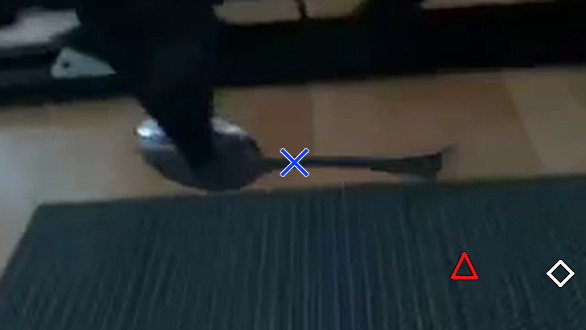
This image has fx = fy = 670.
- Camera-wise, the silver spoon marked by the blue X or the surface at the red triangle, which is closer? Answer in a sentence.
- Of the surface at the red triangle and the silver spoon marked by the blue X, the one nearer the lens is the surface at the red triangle.
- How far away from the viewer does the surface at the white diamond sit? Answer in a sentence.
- From the lens, the surface at the white diamond is about 30.8 centimetres away.
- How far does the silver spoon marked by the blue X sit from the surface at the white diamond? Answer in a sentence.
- Measured point to point, the surface at the white diamond and the silver spoon marked by the blue X are 16.7 centimetres apart.
